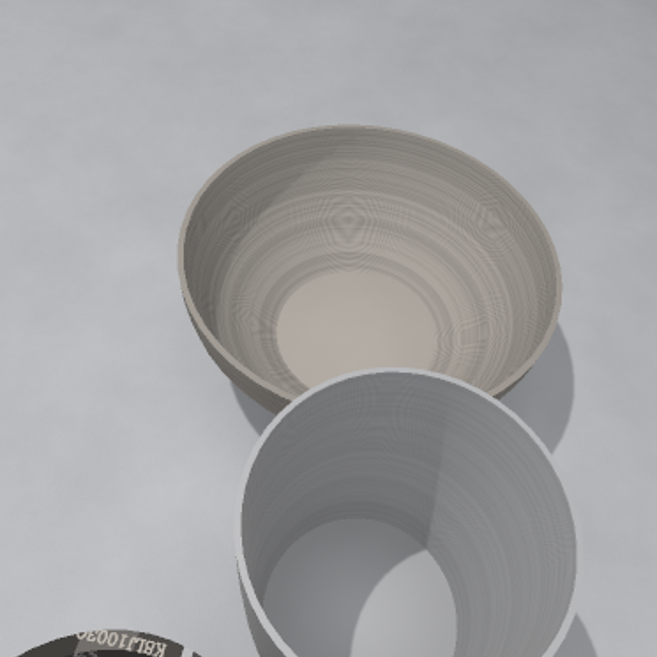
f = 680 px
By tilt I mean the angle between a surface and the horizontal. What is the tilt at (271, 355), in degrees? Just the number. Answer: 36
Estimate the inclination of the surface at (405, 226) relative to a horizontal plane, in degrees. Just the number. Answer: 49
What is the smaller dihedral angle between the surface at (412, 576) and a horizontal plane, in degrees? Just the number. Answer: 0
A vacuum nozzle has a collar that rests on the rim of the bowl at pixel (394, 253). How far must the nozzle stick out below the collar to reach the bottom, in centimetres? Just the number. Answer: 6.7
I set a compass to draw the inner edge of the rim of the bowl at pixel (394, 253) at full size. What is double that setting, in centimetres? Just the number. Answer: 16.5
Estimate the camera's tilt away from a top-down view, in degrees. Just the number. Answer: 35
